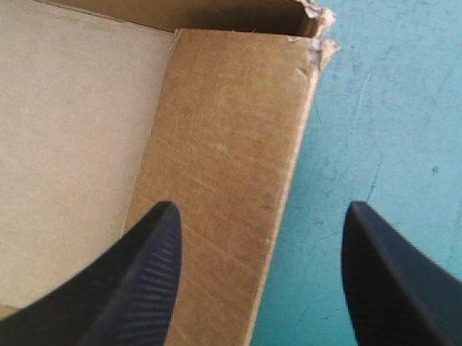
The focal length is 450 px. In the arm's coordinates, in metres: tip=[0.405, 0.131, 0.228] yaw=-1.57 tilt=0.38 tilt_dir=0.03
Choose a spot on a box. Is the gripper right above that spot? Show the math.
Box: at (95, 30)
Going straight down, the gripper lands at: (259, 221)
Gap right in the picture ≈ -0.096 m
Gap up in the picture ≈ 0.080 m
Picture right, in the arm's axes = (cos(yaw), sin(yaw)) = (cos(-1.57), sin(-1.57)) = (0.001, -1.000)
Picture up, in the arm's axes = (-sin(yaw), cos(yaw)) = (1.000, 0.001)
Move = gap right × picture right + gap up × picture up = -0.096 × (0.001, -1.000) + 0.080 × (1.000, 0.001) = (0.080, 0.096) m
New position = tip + move = (0.405, 0.131) + (0.080, 0.096) = (0.485, 0.227) m
Length of the move = √(0.080² + 0.096²) = 0.125 m
Lined up (within 0.02 m)? 0.125 ≥ 0.02, so no
